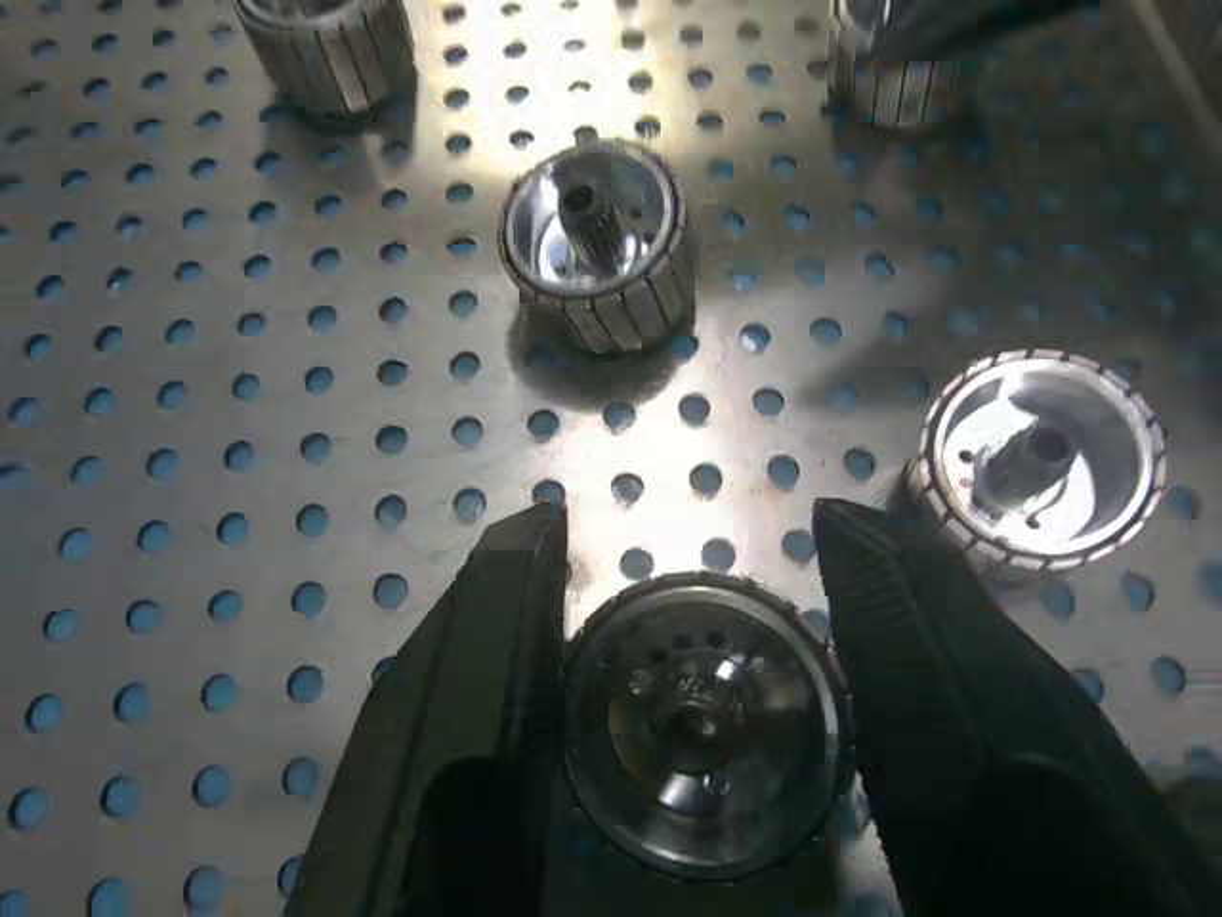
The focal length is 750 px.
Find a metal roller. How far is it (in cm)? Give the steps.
Position in the image: (701, 723)
Opposite edges: (707, 574), (707, 877)
Span in the image = 877 - 574 = 303 px
True span ≈ 4.0 cm
Depth = focal length · true span / span in the image = 750 · 4.0 / 303 = 9.9 cm
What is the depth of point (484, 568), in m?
0.09
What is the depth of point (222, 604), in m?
0.14
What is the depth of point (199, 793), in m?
0.12
